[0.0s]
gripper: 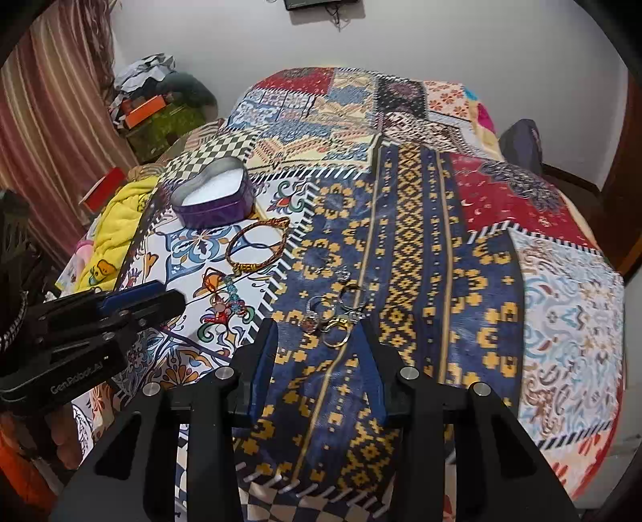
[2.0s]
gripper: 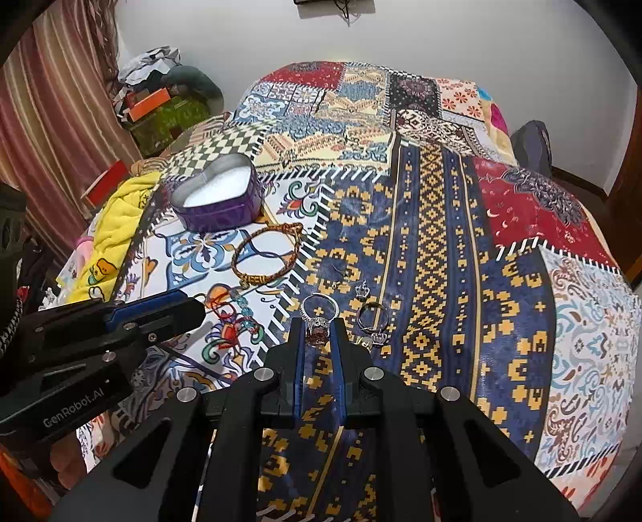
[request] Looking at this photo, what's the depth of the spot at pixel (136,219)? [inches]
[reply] 16.9
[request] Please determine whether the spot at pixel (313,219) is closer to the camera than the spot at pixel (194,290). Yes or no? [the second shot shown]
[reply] no
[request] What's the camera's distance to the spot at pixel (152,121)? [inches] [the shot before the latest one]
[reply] 43.8
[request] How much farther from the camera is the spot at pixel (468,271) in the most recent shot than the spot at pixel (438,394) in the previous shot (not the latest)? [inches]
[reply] 3.6
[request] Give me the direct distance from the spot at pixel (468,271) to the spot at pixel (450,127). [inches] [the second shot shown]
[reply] 19.7
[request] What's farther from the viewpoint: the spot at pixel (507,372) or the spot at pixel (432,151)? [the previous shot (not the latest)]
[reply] spot at pixel (432,151)
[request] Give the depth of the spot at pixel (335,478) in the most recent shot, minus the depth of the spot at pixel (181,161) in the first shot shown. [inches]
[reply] -12.3
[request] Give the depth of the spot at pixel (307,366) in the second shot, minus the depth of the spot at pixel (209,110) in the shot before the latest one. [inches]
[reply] -51.9
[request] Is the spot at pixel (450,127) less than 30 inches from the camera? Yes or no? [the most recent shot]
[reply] yes
